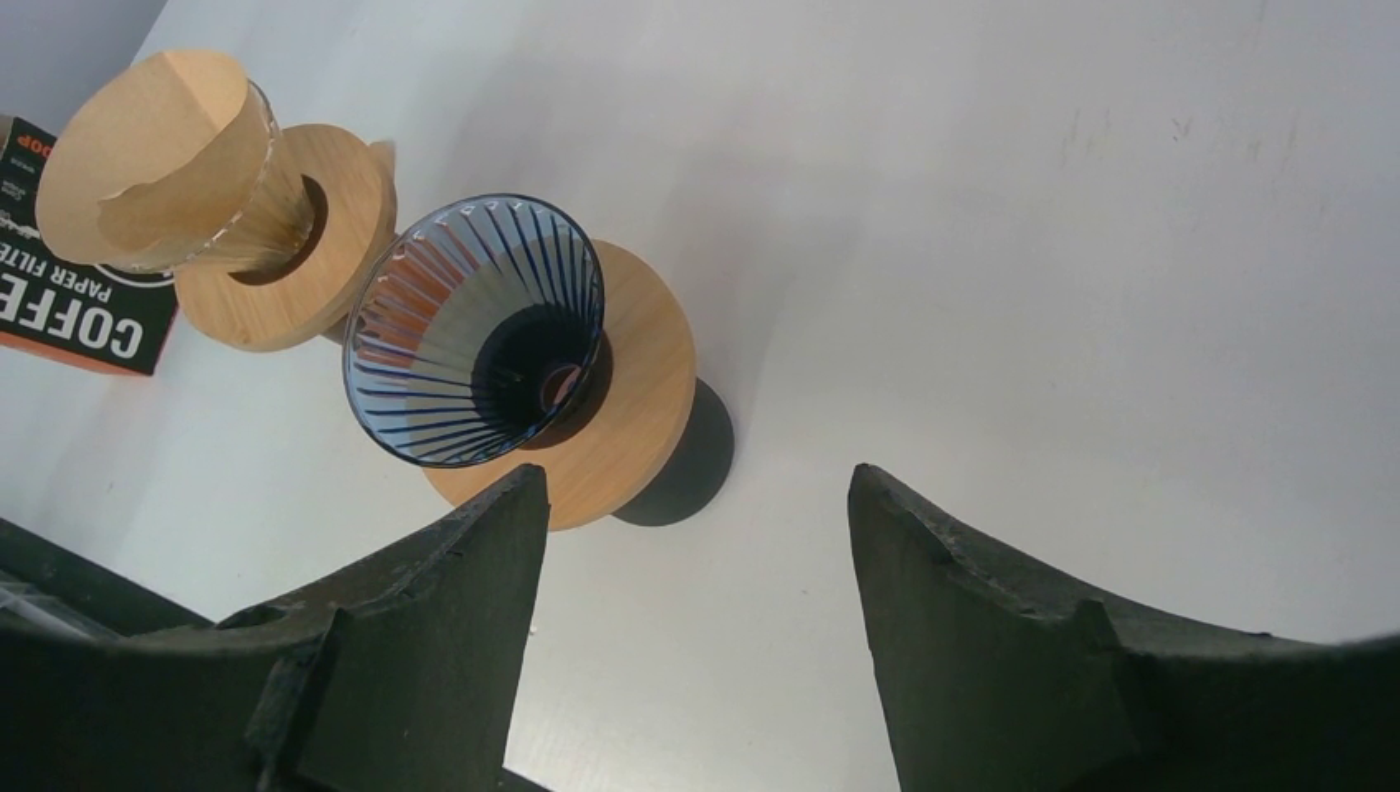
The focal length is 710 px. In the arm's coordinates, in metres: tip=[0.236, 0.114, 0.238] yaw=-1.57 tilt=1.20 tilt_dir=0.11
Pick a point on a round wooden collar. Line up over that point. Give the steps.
Round wooden collar: pixel (600, 466)
Going straight down, the gripper lands at: (819, 555)
Offset right in the picture ~ -0.064 m
Offset up in the picture ~ 0.023 m
Picture right, in the arm's axes = (cos(yaw), sin(yaw)) = (cos(-1.57), sin(-1.57)) = (0.001, -1.000)
Picture up, in the arm's axes = (-sin(yaw), cos(yaw)) = (1.000, 0.001)
Move = offset right * picture right + offset up * picture up = -0.064 * (0.001, -1.000) + 0.023 * (1.000, 0.001) = (0.023, 0.064) m
Target = tip + move = (0.236, 0.114) + (0.023, 0.064) = (0.259, 0.178) m
Length of the move = sqrt(0.023**2 + 0.064**2) = 0.068 m
Lined up before moving (within 0.02 m)? 0.068 >= 0.02, so no
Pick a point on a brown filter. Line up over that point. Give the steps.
Brown filter: pixel (172, 190)
Going straight down, the gripper lands at: (819, 555)
Offset right in the picture ~ -0.214 m
Offset up in the picture ~ 0.122 m
Picture right, in the arm's axes = (cos(yaw), sin(yaw)) = (cos(-1.57), sin(-1.57)) = (0.001, -1.000)
Picture up, in the arm's axes = (-sin(yaw), cos(yaw)) = (1.000, 0.001)
Move = offset right * picture right + offset up * picture up = -0.214 * (0.001, -1.000) + 0.122 * (1.000, 0.001) = (0.122, 0.214) m
Target = tip + move = (0.236, 0.114) + (0.122, 0.214) = (0.358, 0.328) m
Length of the move = sqrt(0.122**2 + 0.214**2) = 0.246 m
Lined up before moving (within 0.02 m)? 0.246 >= 0.02, so no
